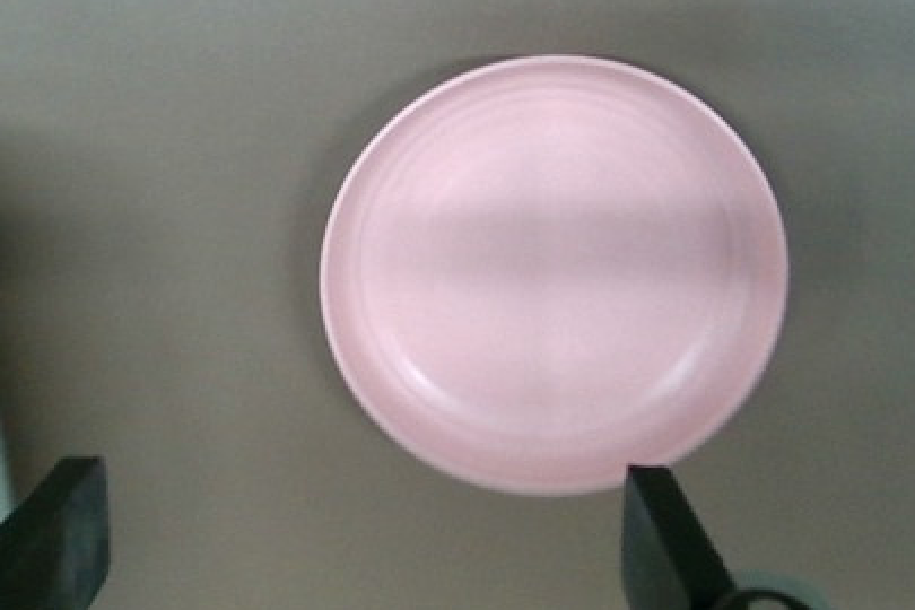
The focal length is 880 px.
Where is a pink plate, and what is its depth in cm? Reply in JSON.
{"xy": [554, 263], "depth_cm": 39.6}
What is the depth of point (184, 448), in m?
0.427
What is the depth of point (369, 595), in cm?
44.5
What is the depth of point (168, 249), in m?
0.402
